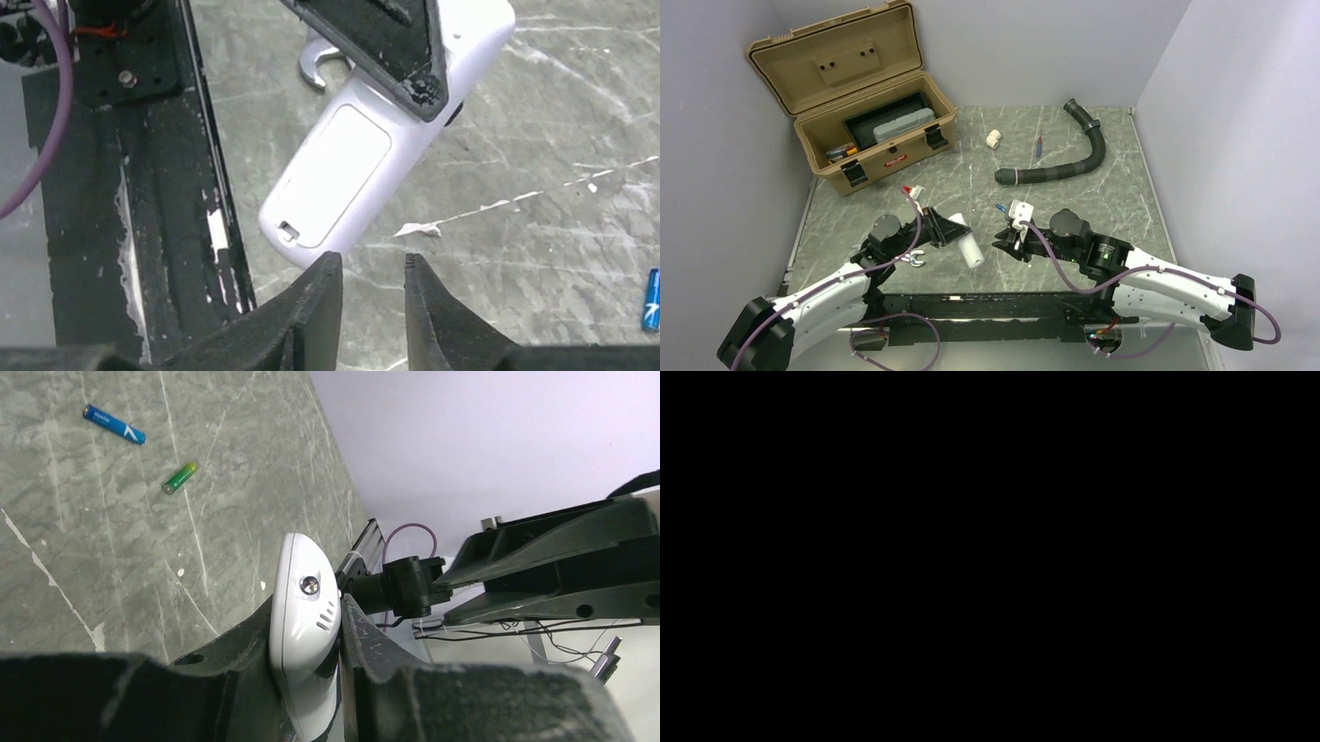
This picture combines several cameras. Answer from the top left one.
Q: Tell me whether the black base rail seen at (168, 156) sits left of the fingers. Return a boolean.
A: True
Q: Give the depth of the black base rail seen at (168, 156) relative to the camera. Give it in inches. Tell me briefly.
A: Depth: 14.5 in.
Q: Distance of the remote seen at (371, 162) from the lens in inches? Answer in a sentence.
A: I'd say 8.0 in.
